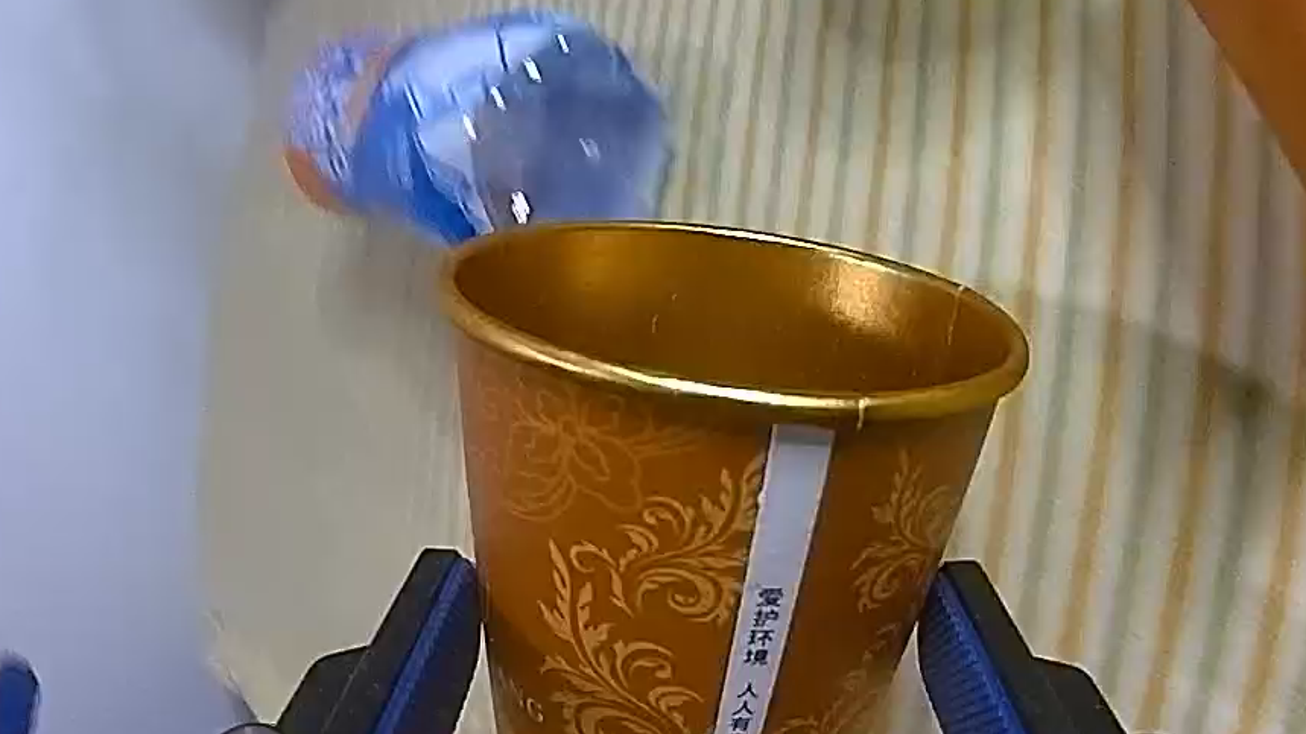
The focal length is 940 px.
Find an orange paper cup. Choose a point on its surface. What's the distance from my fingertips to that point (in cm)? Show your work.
Where the fingertips would meet: at (698, 581), depth ≈ 12.9 cm
Orange paper cup: at (715, 563), depth ≈ 9.1 cm
Ahead = object depth - fingertip depth = 9.1 - 12.9 = -3.8 cm
Right of the fingertips ≈ 0.1 cm
Down from the fingertips ≈ -1.3 cm
Total distance = sqrt(ahead^2 + right^2 + down^2) = sqrt((-3.8)^2 + 0.1^2 + (-1.3)^2) = 4.0 cm
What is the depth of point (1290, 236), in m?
0.14
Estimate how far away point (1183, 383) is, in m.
0.15
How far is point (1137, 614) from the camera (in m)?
0.15
